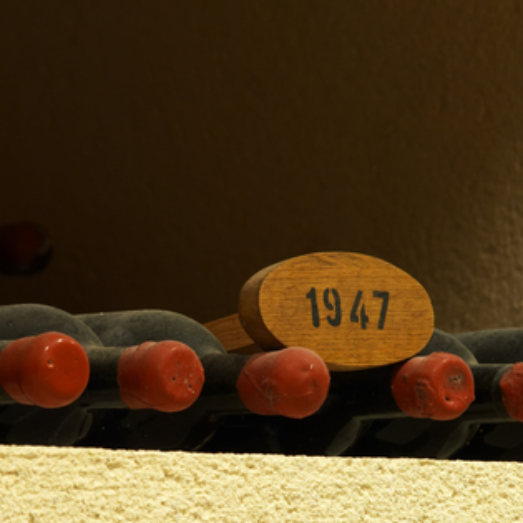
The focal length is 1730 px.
Operator: The wine bottle at (366, 409) is how far from the camera?
Robot: 688 mm.
Operator: How wide does the hand have to open to take the red wax seal on bottle neck at (284, 382)?
Robot: 33 mm.
Operator: Q: distance between the wine bottle at (366, 409) and the wooden oval tag at (337, 309)?
Robot: 43 mm.
Operator: In the real world, how long is the wooden oval tag?
Robot: 77 mm.
Operator: How far into the scene is the red wax seal on bottle neck at (284, 382), counting from the camera?
Robot: 624 mm.
